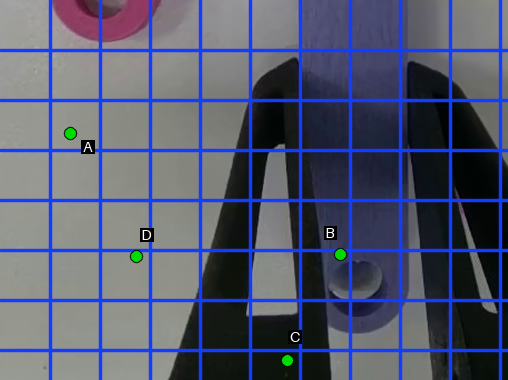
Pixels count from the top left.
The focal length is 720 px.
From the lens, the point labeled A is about 5.2 inches away.
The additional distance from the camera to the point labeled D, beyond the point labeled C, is 2.3 inches.
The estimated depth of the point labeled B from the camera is 4.7 inches.
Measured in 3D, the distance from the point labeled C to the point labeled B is 1.8 inches.
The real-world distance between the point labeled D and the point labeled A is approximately 1.0 inches.
